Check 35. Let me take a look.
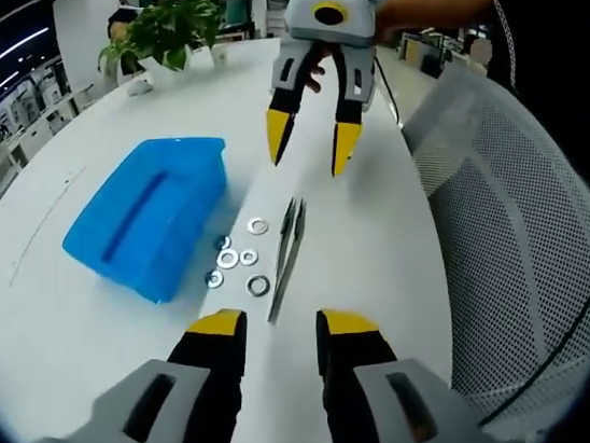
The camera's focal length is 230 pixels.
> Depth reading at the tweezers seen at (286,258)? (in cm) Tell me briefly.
Depth: 19.0cm.
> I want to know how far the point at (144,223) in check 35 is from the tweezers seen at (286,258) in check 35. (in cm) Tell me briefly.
Roughly 15.8cm.
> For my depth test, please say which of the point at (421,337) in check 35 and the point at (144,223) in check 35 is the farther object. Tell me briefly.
The point at (144,223) in check 35 sits farther back.
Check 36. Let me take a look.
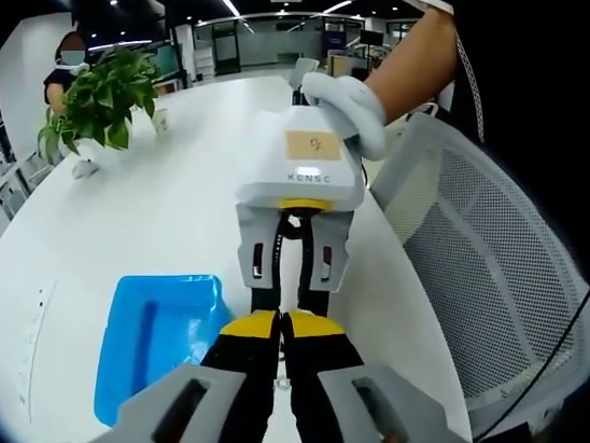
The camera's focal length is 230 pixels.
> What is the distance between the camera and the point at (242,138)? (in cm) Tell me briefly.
Somewhere near 55.4cm.
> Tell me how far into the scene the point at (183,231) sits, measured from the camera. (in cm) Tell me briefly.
31.6cm from the camera.
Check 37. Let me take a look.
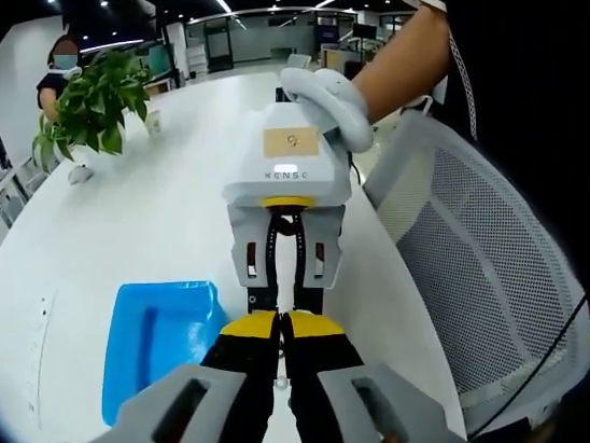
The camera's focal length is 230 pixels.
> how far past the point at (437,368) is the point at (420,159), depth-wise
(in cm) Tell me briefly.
It's 12.7cm deeper.
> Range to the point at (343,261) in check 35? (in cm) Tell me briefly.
I'd estimate 18.8cm.
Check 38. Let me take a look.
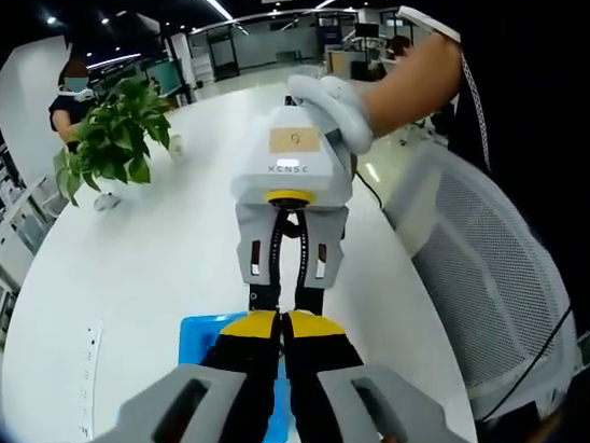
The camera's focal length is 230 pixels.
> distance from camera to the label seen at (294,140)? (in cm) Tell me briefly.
It's about 10.7cm away.
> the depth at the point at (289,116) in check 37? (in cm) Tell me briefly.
10.2cm.
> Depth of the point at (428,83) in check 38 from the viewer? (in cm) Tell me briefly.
About 19.5cm from the camera.
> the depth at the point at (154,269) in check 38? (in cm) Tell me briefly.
I'd estimate 37.7cm.
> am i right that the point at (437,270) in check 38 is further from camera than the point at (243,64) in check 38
nope
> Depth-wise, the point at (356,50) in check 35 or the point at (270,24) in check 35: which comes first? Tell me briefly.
The closer one is the point at (356,50) in check 35.
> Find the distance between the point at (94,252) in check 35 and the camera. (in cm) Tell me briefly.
It's roughly 16.4cm from the lens.
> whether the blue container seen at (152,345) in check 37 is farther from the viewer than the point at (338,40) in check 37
nope
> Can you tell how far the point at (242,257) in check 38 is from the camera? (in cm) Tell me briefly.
17.2cm from the camera.
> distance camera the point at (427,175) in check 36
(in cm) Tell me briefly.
Roughly 30.4cm.
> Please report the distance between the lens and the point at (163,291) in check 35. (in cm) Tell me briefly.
Estimated at 14.9cm.
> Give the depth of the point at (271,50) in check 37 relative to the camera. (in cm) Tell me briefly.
It's about 508.0cm away.
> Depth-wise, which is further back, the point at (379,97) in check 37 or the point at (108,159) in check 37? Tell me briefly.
The point at (108,159) in check 37, by depth.
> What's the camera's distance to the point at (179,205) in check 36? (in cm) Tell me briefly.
Somewhere near 36.1cm.
